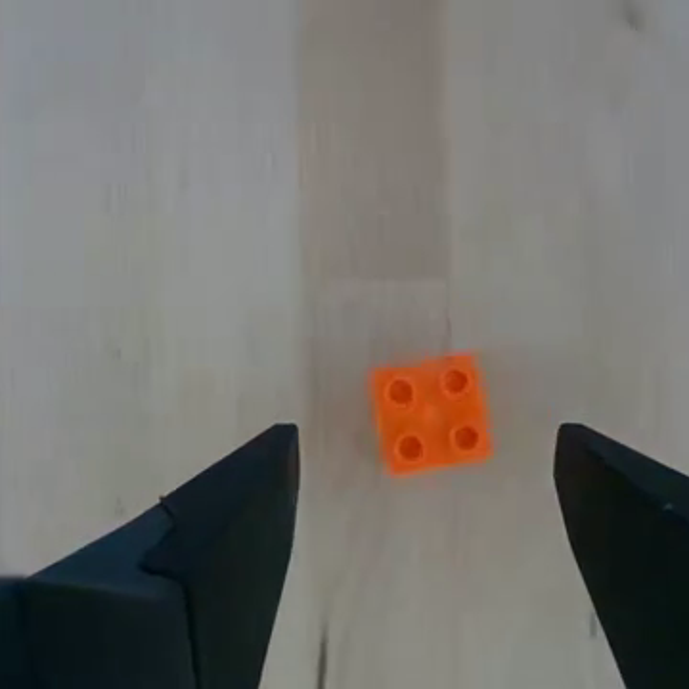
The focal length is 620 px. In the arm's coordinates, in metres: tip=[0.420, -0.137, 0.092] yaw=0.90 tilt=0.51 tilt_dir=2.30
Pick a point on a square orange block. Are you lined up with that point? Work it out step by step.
Square orange block: pixel (431, 414)
Where the gripper would land: (379, 455)
Gap right in the picture ≈ 0.015 m
Gap up in the picture ≈ 0.012 m
Picture right, in the arm's axes = (cos(yaw), sin(yaw)) = (cos(0.90), sin(0.90)) = (0.622, 0.783)
Picture up, in the arm's axes = (-sin(yaw), cos(yaw)) = (-0.783, 0.622)
Move = gap right * picture right + gap up * picture up = 0.015 * (0.622, 0.783) + 0.012 * (-0.783, 0.622) = (0.000, 0.019) m
New position = tip + move = (0.420, -0.137) + (0.000, 0.019) = (0.420, -0.118) m
Length of the move = sqrt(0.000^2 + 0.019^2) = 0.019 m
Lined up (within 0.02 m)? 0.019 < 0.02, so yes
